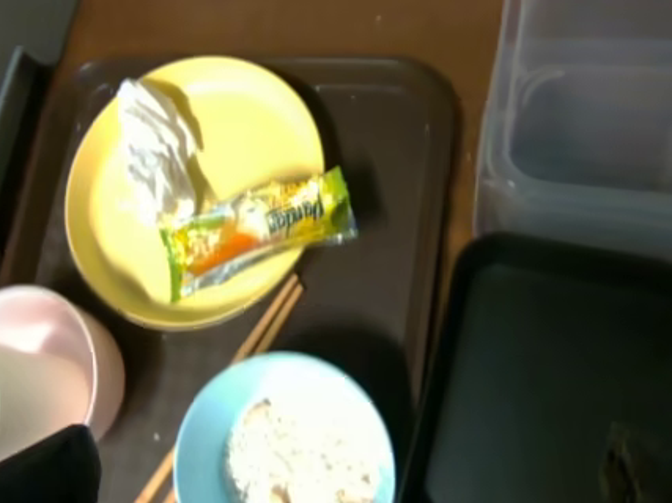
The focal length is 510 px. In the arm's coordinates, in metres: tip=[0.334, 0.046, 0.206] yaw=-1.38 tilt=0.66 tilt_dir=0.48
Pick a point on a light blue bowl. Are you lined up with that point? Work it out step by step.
Light blue bowl: at (273, 376)
Where the gripper would land if it went straight down: (415, 413)
Gap right in the image ≈ -0.084 m
Gap up in the image ≈ 0.019 m
Image right, in the arm's axes = (cos(yaw), sin(yaw)) = (cos(-1.38), sin(-1.38)) = (0.190, -0.982)
Image up, in the arm's axes = (-sin(yaw), cos(yaw)) = (0.982, 0.190)
Move = gap right · image right + gap up · image up = -0.084 · (0.190, -0.982) + 0.019 · (0.982, 0.190) = (0.003, 0.086) m
New position = tip + move = (0.334, 0.046) + (0.003, 0.086) = (0.337, 0.132) m
Length of the move = √(0.003² + 0.086²) = 0.086 m
Lined up (within 0.02 m)? 0.086 ≥ 0.02, so no
